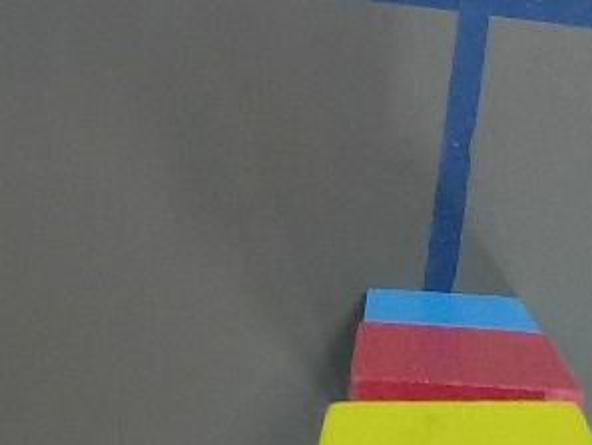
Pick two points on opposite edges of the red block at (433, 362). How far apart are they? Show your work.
Physical span ≈ 5.2 cm
Edge pixels: (354, 361), (565, 364)
Span in pixels = √((565 - 354)² + (364 - 361)²) = 211 px
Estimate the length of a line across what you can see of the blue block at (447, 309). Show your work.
Physical span ≈ 4.9 cm
Edge pixels: (365, 304), (528, 314)
Span in pixels = √((528 - 365)² + (314 - 304)²) = 163 px
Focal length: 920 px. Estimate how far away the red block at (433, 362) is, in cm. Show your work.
Depth = focal length · physical span / span in pixels = 920 · 5.2 / 211 = 22.7 cm
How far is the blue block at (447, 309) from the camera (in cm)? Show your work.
Depth = focal length · physical span / span in pixels = 920 · 4.9 / 163 = 27.7 cm
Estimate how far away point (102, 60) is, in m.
0.294
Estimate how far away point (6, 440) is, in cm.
29.5
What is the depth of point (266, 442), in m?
0.296
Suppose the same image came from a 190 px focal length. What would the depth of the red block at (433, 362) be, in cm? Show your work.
Depth = focal length · physical span / span in pixels = 190 · 5.2 / 211 = 4.7 cm
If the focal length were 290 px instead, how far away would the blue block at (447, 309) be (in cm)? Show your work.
Depth = focal length · physical span / span in pixels = 290 · 4.9 / 163 = 8.7 cm
